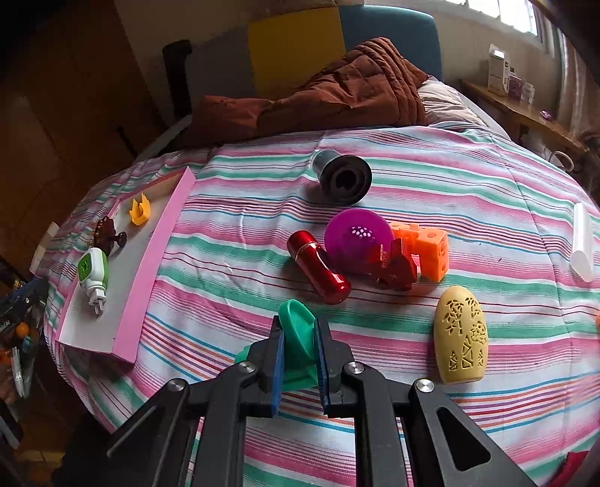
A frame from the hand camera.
[INFO] the green spool at x=298, y=343 z-depth: 10.5 cm
[INFO] farther from camera (the surface at x=304, y=134 vs the surface at x=117, y=137): the surface at x=117, y=137
[INFO] true distance the surface at x=254, y=361 to the green spool at x=298, y=343: 2.8 cm
